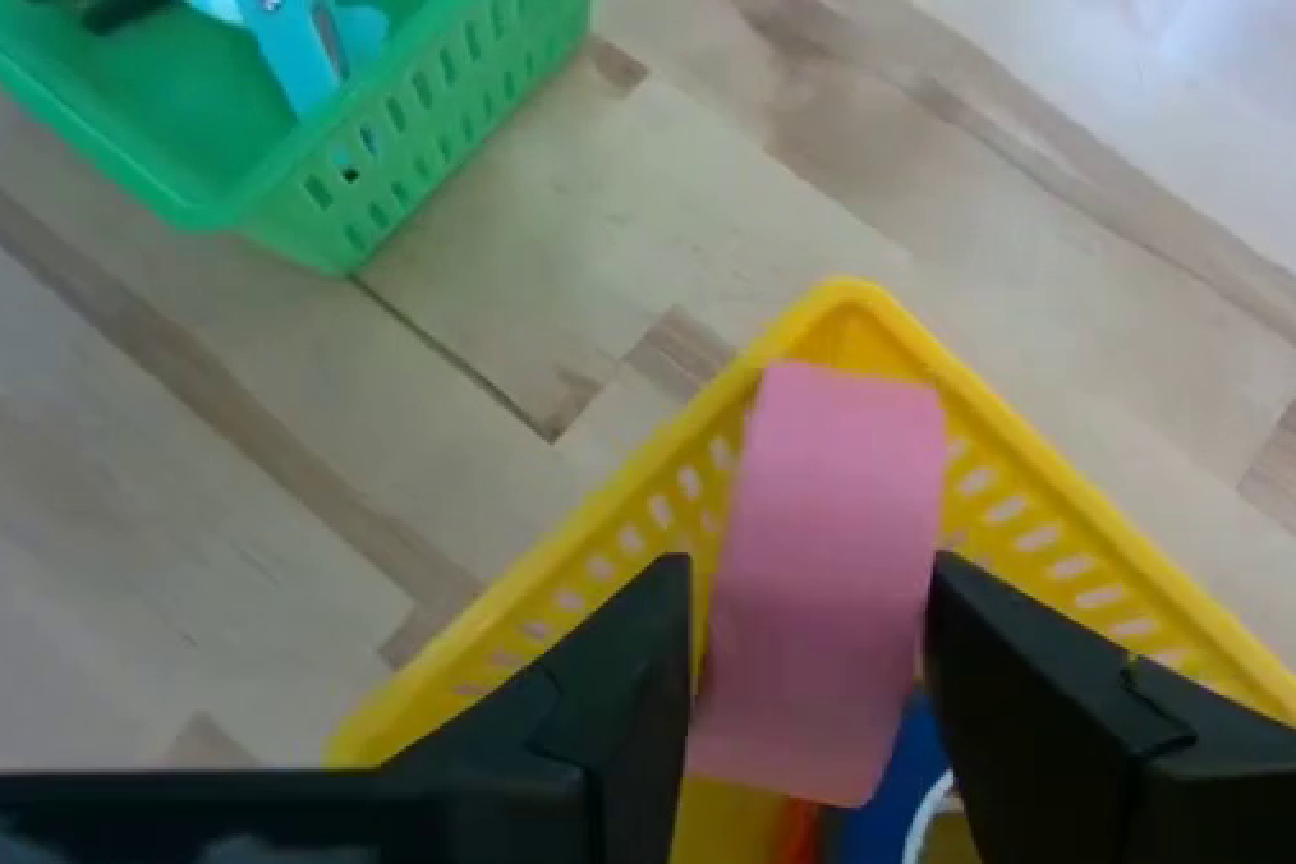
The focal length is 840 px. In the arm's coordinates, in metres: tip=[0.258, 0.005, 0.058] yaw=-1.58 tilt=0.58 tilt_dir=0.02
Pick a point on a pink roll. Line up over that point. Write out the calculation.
Pink roll: at (837, 486)
Spot straight below the gripper: (826, 598)
Offset right in the image ≈ 0.000 m
Offset up in the image ≈ 0.012 m
Image right, in the arm's axes = (cos(yaw), sin(yaw)) = (cos(-1.58), sin(-1.58)) = (-0.009, -1.000)
Image up, in the arm's axes = (-sin(yaw), cos(yaw)) = (1.000, -0.009)
Move = offset right × image right + offset up × image up = 0.000 × (-0.009, -1.000) + 0.012 × (1.000, -0.009) = (0.012, 0.000) m
Target = tip + move = (0.258, 0.005) + (0.012, 0.000) = (0.270, 0.005) m
Length of the move = √(0.012² + 0.000²) = 0.012 m
Already lined up (within 0.02 m)? 0.012 < 0.02, so yes
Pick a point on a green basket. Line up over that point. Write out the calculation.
Green basket: at (162, 98)
Spot straight below the gripper: (826, 598)
Offset right in the image ≈ -0.154 m
Offset up in the image ≈ 0.122 m
Image right, in the arm's axes = (cos(yaw), sin(yaw)) = (cos(-1.58), sin(-1.58)) = (-0.009, -1.000)
Image up, in the arm's axes = (-sin(yaw), cos(yaw)) = (1.000, -0.009)
Move = offset right × image right + offset up × image up = -0.154 × (-0.009, -1.000) + 0.122 × (1.000, -0.009) = (0.123, 0.153) m
Target = tip + move = (0.258, 0.005) + (0.123, 0.153) = (0.381, 0.158) m
Length of the move = √(0.123² + 0.153²) = 0.196 m
Already lined up (within 0.02 m)? 0.196 ≥ 0.02, so no
